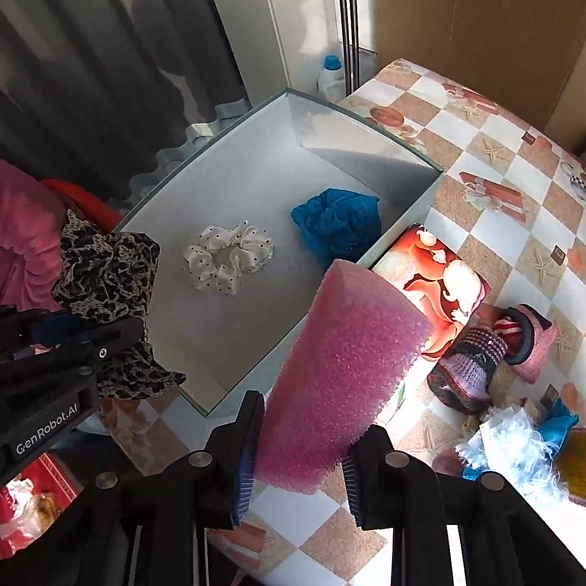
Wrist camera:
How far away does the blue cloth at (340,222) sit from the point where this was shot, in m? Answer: 0.289m
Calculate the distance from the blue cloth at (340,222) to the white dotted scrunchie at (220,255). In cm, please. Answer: 13.0cm
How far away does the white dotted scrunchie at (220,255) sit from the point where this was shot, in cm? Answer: 32.5cm
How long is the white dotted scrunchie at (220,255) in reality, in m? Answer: 0.093m
